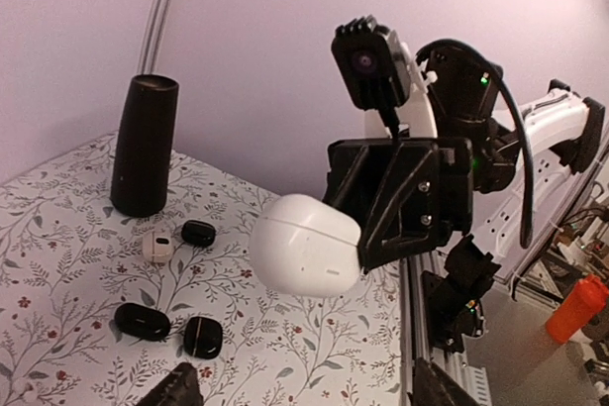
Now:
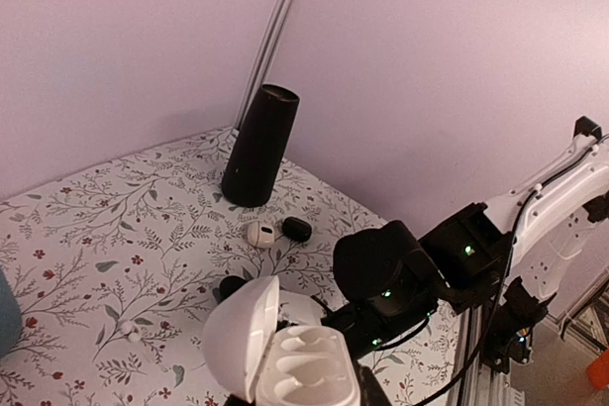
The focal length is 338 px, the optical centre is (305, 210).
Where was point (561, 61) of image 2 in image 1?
[476, 9]
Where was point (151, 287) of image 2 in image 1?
[41, 332]
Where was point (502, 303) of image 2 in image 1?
[444, 275]
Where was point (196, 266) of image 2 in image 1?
[88, 298]
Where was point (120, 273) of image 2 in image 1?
[8, 322]
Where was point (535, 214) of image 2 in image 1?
moved
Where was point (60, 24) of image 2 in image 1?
out of view
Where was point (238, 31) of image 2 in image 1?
[116, 22]
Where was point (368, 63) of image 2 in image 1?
[261, 37]
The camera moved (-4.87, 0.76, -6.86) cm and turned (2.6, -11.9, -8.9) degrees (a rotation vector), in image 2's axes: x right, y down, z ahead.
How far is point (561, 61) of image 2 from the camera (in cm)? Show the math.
Same point in image 1: (476, 9)
Lens distortion: too large to triangulate
Estimated depth ≈ 50.5 cm
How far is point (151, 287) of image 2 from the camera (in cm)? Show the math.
Same point in image 1: (41, 332)
Lens distortion: too large to triangulate
Estimated depth ≈ 39.8 cm
